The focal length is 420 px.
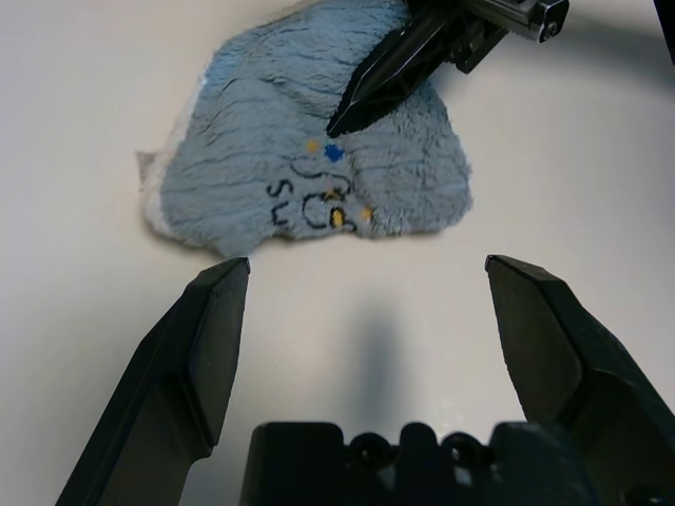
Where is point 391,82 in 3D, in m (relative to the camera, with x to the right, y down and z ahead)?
(0.027, -0.085, 0.204)

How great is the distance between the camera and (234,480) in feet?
0.45

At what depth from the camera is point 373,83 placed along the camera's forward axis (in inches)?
7.92

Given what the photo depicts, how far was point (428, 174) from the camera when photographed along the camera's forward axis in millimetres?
207

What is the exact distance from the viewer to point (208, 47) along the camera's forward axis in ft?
0.78

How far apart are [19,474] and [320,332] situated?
106 mm

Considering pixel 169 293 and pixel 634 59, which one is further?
pixel 634 59

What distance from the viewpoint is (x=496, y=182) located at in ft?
0.75

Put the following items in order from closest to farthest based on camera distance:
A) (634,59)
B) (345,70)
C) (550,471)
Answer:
(550,471) < (345,70) < (634,59)

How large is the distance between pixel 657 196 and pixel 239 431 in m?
0.27

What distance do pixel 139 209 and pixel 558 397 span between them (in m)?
0.17

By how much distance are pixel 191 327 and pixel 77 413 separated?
8.8 centimetres

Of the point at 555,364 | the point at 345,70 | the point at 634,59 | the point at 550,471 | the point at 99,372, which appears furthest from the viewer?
the point at 634,59

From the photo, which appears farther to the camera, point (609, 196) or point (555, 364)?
point (609, 196)

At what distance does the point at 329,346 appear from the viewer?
0.17 meters

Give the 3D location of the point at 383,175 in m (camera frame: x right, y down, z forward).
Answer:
(0.022, -0.039, 0.202)

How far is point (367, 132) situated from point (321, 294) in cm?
8.9

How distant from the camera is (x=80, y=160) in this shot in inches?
7.33

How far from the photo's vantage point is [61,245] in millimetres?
166

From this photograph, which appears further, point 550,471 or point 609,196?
point 609,196

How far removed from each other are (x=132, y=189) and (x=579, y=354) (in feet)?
0.59

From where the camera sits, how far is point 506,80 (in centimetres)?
27.6

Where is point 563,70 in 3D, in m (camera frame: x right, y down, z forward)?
(0.160, -0.131, 0.292)
